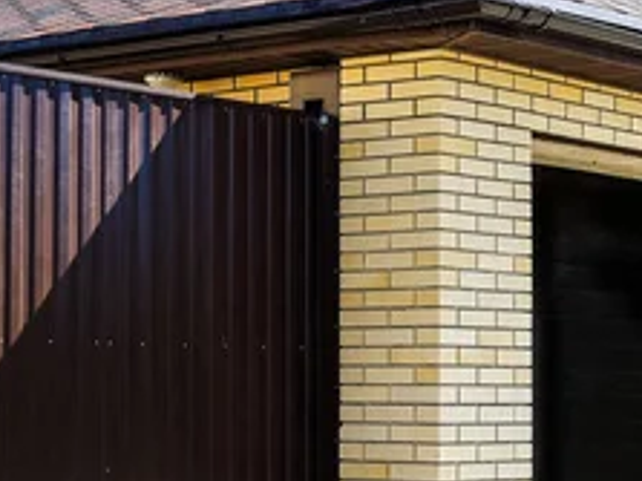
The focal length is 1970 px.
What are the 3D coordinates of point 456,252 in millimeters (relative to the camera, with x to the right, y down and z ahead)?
(635, 54, 9238)

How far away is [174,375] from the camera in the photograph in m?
8.84

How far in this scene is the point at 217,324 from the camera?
29.7ft

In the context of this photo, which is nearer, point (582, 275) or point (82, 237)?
point (82, 237)

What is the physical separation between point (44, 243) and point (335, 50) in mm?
1830

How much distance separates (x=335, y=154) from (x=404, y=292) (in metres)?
0.79

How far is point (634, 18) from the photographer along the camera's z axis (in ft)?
31.4

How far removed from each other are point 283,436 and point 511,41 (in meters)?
2.13

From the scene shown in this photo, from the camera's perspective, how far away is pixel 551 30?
909 cm

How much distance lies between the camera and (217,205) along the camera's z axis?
9100 millimetres

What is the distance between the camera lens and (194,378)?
893cm

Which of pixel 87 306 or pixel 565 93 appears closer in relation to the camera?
pixel 87 306

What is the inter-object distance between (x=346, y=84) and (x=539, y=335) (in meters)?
1.91

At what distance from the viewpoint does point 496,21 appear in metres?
8.84

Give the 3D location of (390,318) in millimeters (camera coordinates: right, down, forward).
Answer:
(328, 369, 9360)

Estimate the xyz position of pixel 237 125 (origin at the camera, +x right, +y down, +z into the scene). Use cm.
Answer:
(-39, -54, 923)

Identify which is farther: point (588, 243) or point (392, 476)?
point (588, 243)

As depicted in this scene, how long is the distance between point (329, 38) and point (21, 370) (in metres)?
2.19

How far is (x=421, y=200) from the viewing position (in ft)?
30.3

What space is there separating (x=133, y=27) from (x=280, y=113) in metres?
0.90

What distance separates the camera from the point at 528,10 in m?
8.80
